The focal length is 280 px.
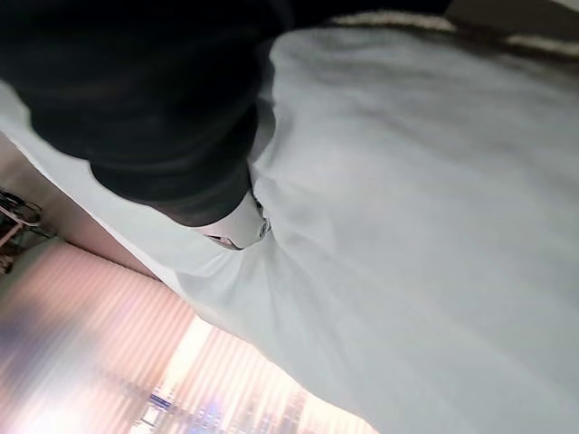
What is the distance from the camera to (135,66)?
97mm

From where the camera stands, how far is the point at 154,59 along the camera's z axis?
0.320ft

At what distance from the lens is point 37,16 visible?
0.265ft

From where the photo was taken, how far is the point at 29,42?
86 millimetres

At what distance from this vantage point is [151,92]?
0.104 meters

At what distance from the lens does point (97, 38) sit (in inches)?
3.45

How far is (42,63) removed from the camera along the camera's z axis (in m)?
0.092

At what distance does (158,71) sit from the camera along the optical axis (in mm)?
101
